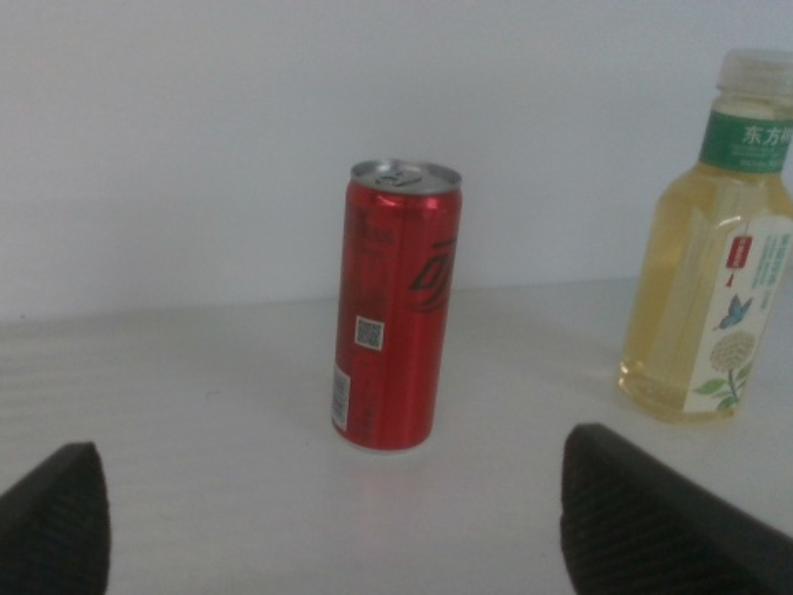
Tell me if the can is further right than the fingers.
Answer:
yes
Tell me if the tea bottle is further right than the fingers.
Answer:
yes
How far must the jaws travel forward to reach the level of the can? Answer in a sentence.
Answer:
It's 23.0 centimetres.
